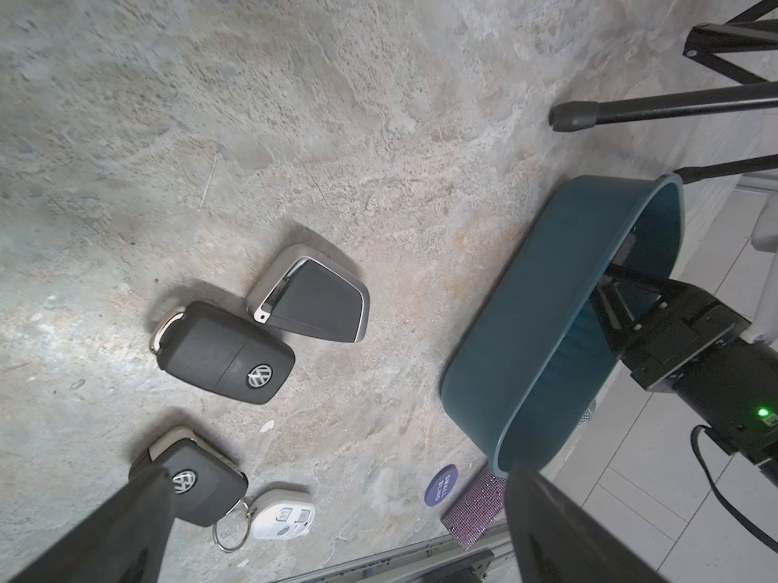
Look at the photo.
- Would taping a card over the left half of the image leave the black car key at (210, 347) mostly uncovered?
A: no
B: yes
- A
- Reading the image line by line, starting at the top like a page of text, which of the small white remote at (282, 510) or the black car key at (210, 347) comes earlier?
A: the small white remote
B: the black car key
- B
